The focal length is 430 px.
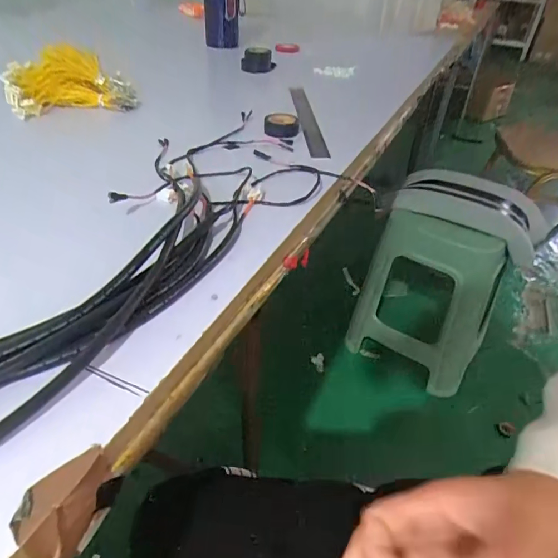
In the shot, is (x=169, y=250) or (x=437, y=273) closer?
(x=169, y=250)

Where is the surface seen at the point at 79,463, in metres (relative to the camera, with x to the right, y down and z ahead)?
(-0.100, 0.092, 0.217)

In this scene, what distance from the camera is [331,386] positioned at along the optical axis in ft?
4.314

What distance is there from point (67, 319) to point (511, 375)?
138.4 centimetres

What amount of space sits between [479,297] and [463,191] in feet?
1.008

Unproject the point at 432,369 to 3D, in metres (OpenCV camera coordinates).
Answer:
(0.435, 0.257, 1.228)

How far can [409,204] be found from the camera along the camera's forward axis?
44.75 inches

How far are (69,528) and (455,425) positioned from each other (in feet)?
4.305

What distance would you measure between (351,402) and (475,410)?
37.5 centimetres

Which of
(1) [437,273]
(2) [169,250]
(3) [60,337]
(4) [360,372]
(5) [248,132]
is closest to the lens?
(3) [60,337]

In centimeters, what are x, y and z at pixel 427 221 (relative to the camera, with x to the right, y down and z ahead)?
(37.4, -14.4, 109.1)

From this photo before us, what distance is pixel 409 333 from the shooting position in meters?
1.188

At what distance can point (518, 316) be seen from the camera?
147.8 centimetres

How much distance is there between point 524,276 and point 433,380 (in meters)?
0.744

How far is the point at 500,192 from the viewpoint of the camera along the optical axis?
120.4 cm

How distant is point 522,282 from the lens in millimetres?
1654

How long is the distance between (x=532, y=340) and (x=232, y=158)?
1.264 meters

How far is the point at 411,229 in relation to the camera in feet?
3.525

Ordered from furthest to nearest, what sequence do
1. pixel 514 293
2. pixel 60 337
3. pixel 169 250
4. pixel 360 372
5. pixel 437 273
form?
pixel 514 293 > pixel 360 372 > pixel 437 273 > pixel 169 250 > pixel 60 337

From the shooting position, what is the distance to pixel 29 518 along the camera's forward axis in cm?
19.5

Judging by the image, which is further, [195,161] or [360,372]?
[360,372]

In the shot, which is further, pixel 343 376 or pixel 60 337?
pixel 343 376

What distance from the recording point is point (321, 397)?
4.331 feet
